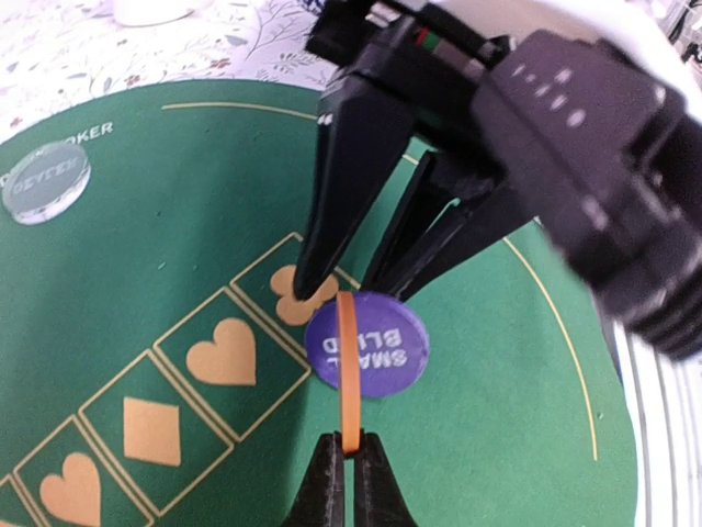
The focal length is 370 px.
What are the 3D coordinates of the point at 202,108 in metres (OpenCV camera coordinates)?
(-0.101, -0.104, 0.231)

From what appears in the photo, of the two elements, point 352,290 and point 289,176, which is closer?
point 352,290

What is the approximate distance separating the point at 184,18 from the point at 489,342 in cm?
41.5

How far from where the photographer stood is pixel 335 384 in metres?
0.144

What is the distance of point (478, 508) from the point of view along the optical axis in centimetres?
12.6

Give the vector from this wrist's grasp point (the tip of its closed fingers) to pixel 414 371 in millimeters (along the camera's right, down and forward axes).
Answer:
(24, -11, 37)

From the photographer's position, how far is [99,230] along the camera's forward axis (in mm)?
165

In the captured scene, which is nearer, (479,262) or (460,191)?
(460,191)

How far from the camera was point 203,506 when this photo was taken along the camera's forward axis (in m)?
0.111

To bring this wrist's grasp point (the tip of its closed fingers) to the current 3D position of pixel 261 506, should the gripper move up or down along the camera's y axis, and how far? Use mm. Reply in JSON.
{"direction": "down", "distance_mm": 40}

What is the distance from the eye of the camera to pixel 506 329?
0.177m

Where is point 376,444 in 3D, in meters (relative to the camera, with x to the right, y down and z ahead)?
(0.007, 0.045, 0.084)

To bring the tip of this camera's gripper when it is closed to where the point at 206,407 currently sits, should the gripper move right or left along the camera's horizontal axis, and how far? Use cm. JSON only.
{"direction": "left", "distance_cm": 5.6}

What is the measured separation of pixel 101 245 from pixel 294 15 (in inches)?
13.01

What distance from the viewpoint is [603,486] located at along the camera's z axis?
134 mm

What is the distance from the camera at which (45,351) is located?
0.414ft

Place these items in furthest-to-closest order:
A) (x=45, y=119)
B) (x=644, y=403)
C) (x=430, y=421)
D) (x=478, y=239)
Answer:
1. (x=45, y=119)
2. (x=644, y=403)
3. (x=430, y=421)
4. (x=478, y=239)

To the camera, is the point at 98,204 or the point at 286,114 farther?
the point at 286,114

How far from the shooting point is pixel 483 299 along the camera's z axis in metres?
0.184

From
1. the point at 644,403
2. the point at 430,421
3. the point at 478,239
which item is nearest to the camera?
the point at 478,239

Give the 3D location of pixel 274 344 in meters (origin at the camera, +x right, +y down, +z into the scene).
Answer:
(-0.031, 0.036, 0.153)

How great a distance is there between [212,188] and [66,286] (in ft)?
0.308

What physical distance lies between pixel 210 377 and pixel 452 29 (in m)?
0.148

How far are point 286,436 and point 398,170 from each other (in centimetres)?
16.5

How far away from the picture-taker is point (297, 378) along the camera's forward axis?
0.481 ft

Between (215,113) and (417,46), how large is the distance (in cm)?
18.8

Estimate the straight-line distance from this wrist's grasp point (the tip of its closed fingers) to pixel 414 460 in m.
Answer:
0.057
